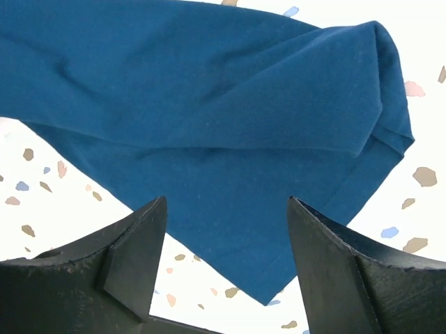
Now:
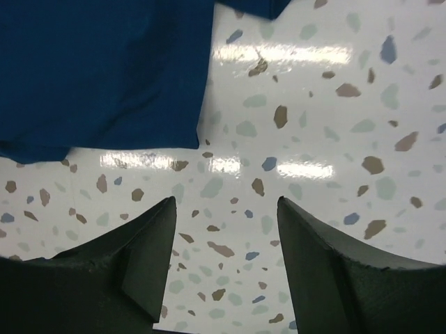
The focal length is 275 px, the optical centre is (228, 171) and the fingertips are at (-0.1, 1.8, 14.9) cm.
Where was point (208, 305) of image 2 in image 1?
[219, 301]
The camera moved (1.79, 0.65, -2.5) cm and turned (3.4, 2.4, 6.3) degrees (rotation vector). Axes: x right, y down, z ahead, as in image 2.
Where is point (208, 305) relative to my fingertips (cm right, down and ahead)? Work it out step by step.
In image 1: (219, 301)
Lens distortion: small
With the camera's turn undone = (219, 301) rotated by (-3.4, -2.4, -6.3) degrees = (223, 323)
Parallax in y = 323 - 305 = 18 px
Pixels from centre = 323 - 171 = 152 px
Depth = (focal length * move down - pixels from centre * move ahead) / parallax = (275 * 0.65 - 152 * (-2.5)) / 18 = (178.75 - (-380)) / 18 = 558.75 / 18 = 31.0 cm
Right of the camera ~ -2.4 cm
Down from the camera ~ 15.4 cm
From the fingertips = (right, down, depth) - fingertips = (-2.4, 15.4, 31.0) - (-0.1, 1.8, 14.9) = (-2.3, 13.6, 16.1) cm
Would the fingertips close on that exact spot? no
